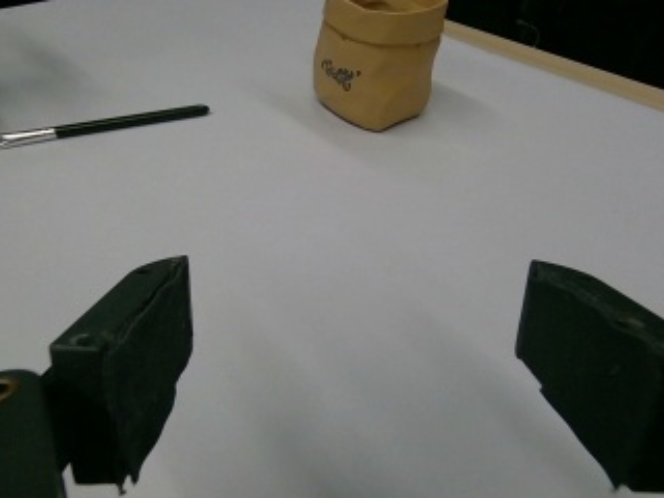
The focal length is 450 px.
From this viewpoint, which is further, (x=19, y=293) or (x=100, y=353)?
(x=19, y=293)

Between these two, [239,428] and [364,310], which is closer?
[239,428]

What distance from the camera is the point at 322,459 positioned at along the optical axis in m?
0.156

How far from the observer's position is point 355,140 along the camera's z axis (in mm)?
301

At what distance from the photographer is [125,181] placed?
26.3cm

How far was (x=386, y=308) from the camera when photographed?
203mm

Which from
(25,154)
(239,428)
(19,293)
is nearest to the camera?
(239,428)

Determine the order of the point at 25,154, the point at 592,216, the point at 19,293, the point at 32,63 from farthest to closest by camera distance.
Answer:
1. the point at 32,63
2. the point at 25,154
3. the point at 592,216
4. the point at 19,293

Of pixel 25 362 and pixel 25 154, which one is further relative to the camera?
pixel 25 154

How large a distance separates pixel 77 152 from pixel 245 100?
12.4 cm

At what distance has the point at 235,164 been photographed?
0.913 ft

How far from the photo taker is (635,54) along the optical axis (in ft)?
4.146

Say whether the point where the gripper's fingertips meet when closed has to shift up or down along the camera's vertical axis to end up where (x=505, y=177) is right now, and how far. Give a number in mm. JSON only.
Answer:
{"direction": "up", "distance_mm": 50}

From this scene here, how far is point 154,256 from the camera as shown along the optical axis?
221 mm

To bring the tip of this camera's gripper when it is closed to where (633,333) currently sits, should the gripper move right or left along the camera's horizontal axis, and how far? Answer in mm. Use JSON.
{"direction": "right", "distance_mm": 44}

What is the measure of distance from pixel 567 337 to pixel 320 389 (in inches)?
4.25

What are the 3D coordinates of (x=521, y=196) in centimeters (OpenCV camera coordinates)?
(10.9, -3.0, 26.4)

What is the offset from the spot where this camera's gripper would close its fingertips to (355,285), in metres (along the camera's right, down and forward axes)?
(0.007, 0.010, 0.099)

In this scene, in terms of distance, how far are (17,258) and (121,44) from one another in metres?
0.278

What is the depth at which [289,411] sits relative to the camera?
0.167 m

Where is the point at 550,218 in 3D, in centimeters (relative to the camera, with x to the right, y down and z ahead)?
(11.9, -1.6, 25.1)

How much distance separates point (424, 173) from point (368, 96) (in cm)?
6.3

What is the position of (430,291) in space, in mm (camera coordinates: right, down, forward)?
(45, 20, 211)

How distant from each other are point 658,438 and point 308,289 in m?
0.152

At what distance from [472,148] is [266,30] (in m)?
0.261

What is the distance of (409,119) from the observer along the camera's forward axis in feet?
1.058

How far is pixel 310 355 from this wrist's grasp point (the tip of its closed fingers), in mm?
82
